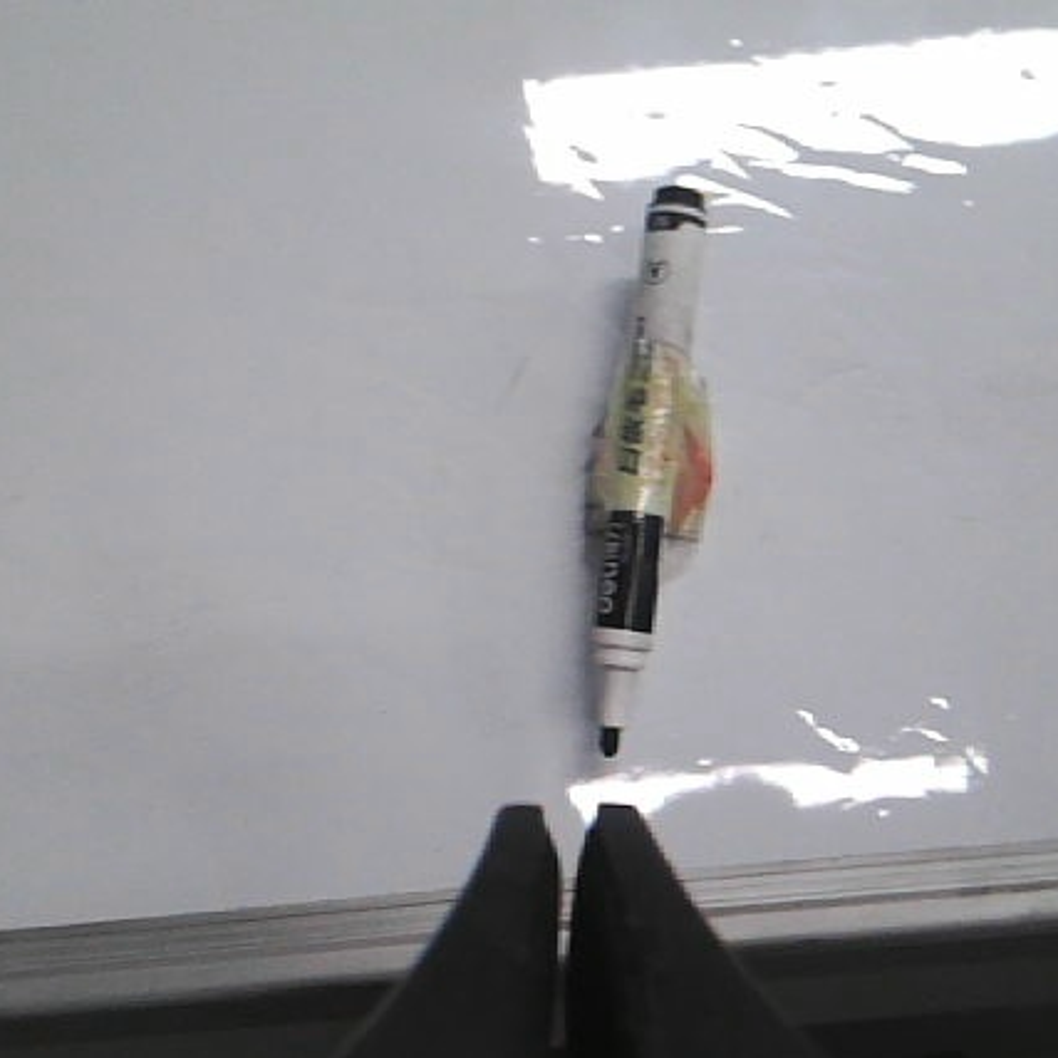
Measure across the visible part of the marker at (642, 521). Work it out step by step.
Real span ≈ 12.8 cm
Opposite edges: (599, 740), (705, 210)
Span in pixels = √((705 − 599)² + (740 − 210)²) = 540 px
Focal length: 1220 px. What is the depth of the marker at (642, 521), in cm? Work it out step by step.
Depth = focal length × real span ÷ span in pixels = 1220 × 12.8 ÷ 540 = 28.9 cm
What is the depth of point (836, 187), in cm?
32.5
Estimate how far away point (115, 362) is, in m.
0.307
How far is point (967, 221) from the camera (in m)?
0.325
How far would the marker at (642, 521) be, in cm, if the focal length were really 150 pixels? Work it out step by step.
Depth = focal length × real span ÷ span in pixels = 150 × 12.8 ÷ 540 = 3.6 cm
